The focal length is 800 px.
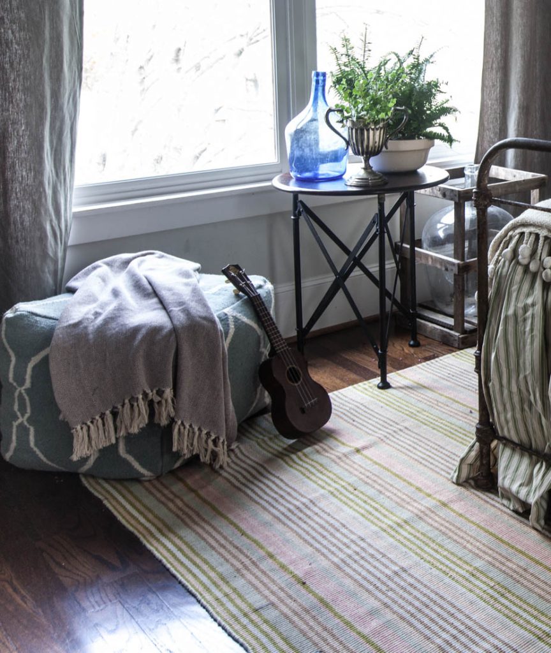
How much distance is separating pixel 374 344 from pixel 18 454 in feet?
3.78

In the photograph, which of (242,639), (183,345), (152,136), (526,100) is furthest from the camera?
(526,100)

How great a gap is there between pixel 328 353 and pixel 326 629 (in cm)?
147

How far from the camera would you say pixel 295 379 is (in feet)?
7.66

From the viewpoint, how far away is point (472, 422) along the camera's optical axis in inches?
93.4

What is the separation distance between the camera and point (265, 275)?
2.98 metres

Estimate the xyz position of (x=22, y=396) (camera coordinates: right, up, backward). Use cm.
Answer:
(-67, -18, -211)

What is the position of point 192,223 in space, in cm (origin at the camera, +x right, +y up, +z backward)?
(-28, 35, -273)

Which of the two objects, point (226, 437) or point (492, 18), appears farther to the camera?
point (492, 18)

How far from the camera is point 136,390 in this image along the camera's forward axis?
2.04 meters

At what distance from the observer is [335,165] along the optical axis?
2.58 metres

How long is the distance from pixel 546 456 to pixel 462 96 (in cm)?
199

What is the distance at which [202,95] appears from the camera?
2713 mm

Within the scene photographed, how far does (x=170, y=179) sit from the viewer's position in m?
2.71

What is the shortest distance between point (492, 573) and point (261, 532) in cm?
53

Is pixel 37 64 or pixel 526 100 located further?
pixel 526 100

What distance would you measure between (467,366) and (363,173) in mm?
788

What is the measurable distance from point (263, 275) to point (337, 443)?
89cm

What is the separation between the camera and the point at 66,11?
2250 millimetres

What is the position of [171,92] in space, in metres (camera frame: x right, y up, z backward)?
(-0.34, 0.77, -2.66)

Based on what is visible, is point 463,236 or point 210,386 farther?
point 463,236

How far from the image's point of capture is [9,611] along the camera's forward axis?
168cm

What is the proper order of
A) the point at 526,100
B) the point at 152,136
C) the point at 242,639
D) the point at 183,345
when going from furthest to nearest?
the point at 526,100, the point at 152,136, the point at 183,345, the point at 242,639
